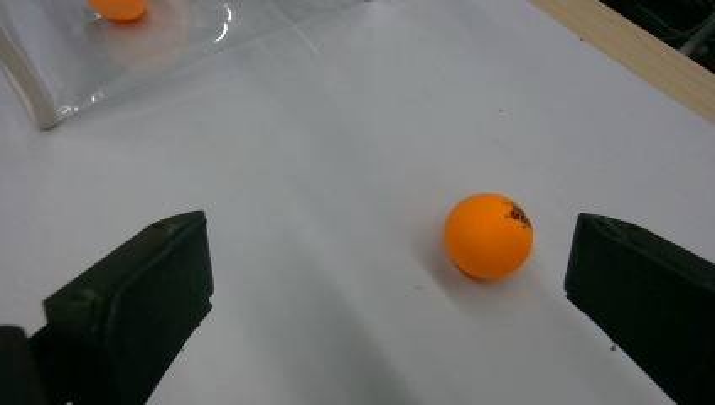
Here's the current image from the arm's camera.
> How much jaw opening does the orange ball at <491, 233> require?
About 3.9 cm
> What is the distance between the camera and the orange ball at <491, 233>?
About 15.5 cm
